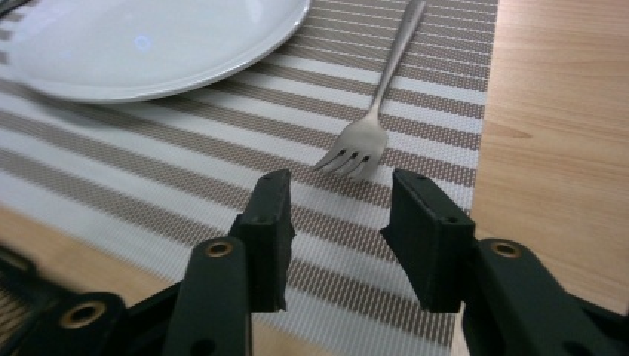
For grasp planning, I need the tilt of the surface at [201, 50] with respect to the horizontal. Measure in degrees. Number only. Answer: 0
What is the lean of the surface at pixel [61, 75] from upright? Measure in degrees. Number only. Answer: 62
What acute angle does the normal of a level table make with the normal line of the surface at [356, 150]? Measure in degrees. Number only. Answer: 6
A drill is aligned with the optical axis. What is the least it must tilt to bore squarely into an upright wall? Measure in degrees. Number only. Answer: 54
